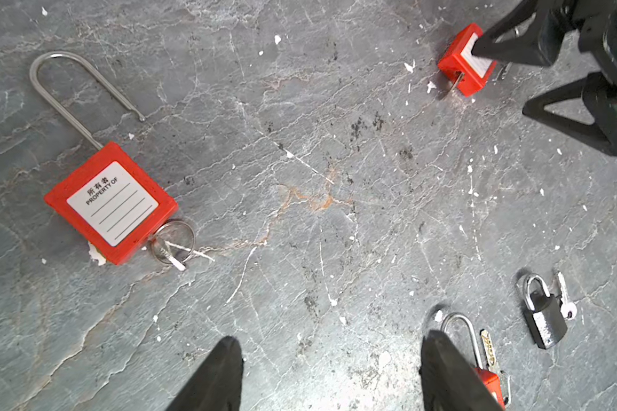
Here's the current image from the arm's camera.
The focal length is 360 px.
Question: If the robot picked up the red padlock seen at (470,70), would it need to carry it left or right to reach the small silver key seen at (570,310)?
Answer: right

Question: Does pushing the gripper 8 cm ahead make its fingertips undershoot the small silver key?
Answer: yes

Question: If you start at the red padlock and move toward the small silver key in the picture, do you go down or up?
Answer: down

